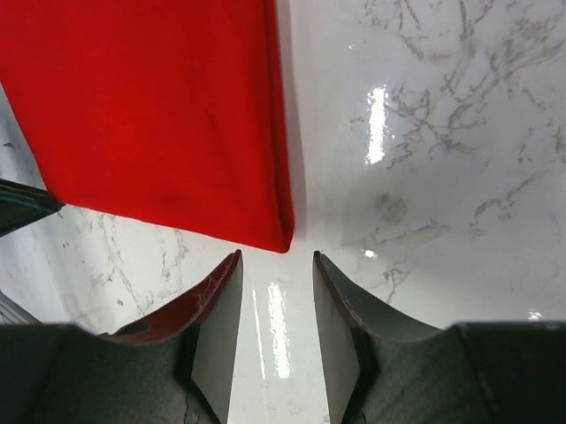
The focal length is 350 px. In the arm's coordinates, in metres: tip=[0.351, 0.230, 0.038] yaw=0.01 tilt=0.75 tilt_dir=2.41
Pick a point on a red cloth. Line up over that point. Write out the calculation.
Red cloth: at (146, 102)
Going straight down, the gripper lands at: (307, 238)
Offset right in the picture ≈ -0.087 m
Offset up in the picture ≈ 0.062 m
Picture right, in the arm's axes = (cos(yaw), sin(yaw)) = (cos(0.01), sin(0.01)) = (1.000, 0.010)
Picture up, in the arm's axes = (-sin(yaw), cos(yaw)) = (-0.010, 1.000)
Move = offset right × picture right + offset up × picture up = -0.087 × (1.000, 0.010) + 0.062 × (-0.010, 1.000) = (-0.088, 0.061) m
New position = tip + move = (0.351, 0.230) + (-0.088, 0.061) = (0.263, 0.291) m
Distance to move = √((-0.088)² + 0.061²) = 0.107 m
Lined up before the move (within 0.02 m)? 0.107 ≥ 0.02, so no
